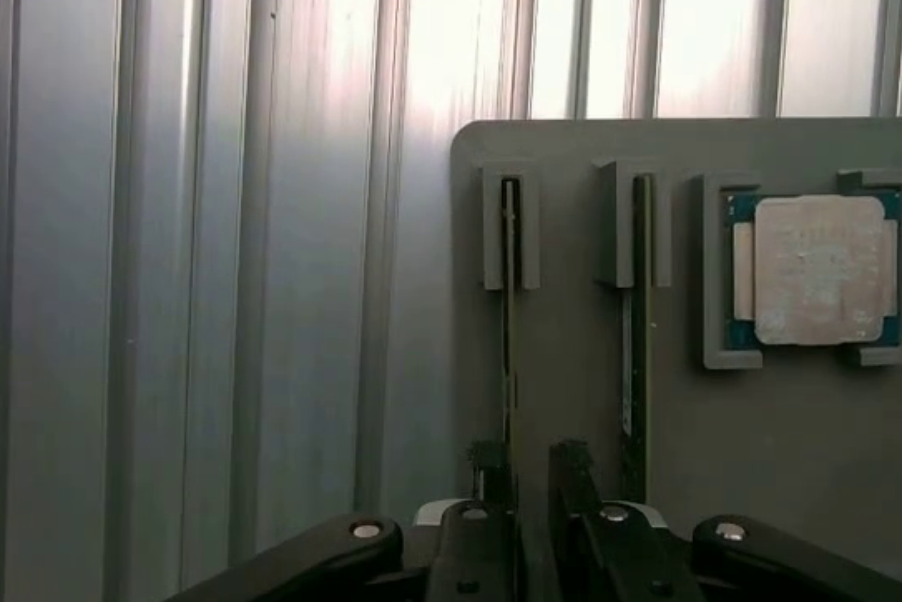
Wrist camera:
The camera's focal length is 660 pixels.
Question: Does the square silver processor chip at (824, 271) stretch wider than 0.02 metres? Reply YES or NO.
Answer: YES

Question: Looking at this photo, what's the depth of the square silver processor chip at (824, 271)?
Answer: Looks like 18.9 centimetres.

